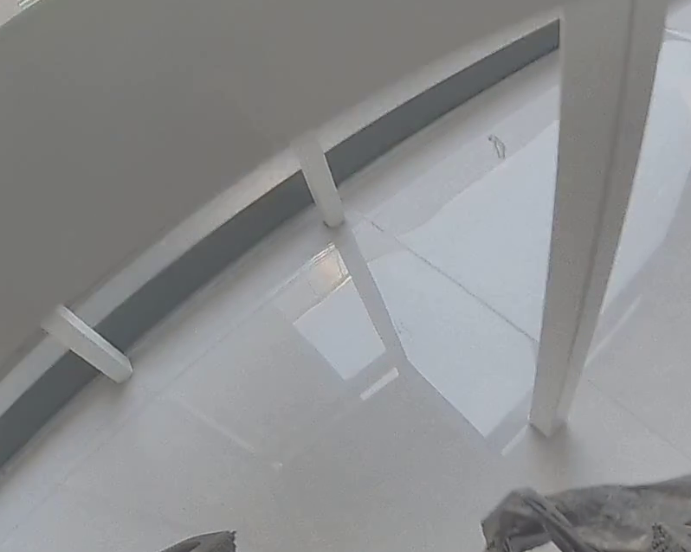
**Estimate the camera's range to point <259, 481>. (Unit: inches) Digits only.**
15.8

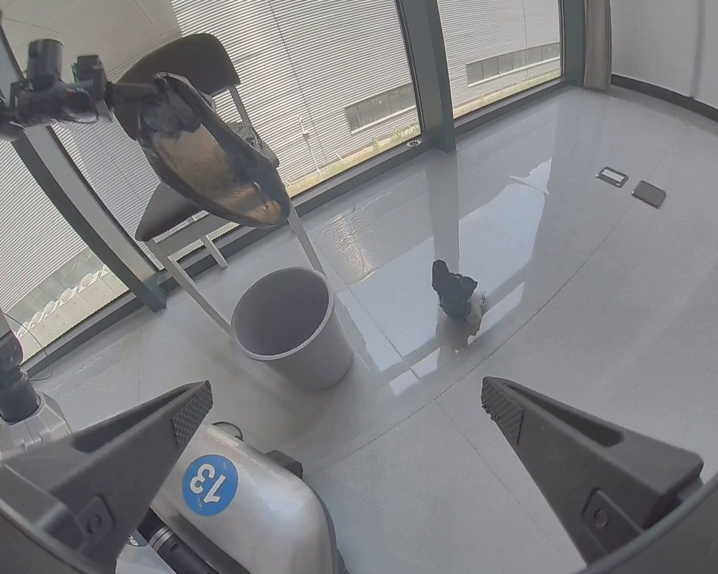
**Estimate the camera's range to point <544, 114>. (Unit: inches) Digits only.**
51.5

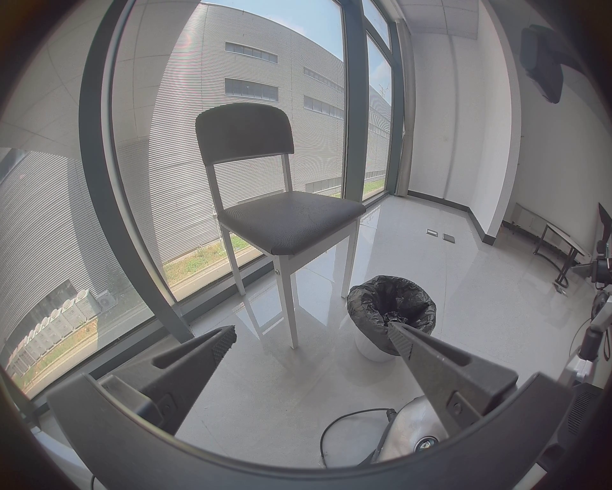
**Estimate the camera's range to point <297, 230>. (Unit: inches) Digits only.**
14.1

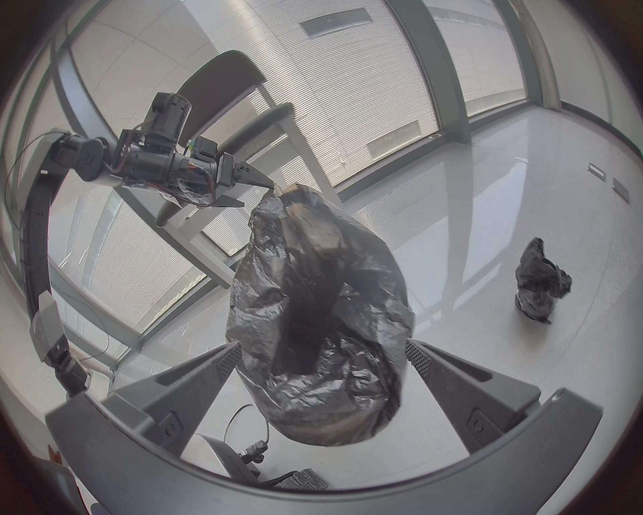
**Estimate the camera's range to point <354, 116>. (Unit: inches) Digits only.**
26.0

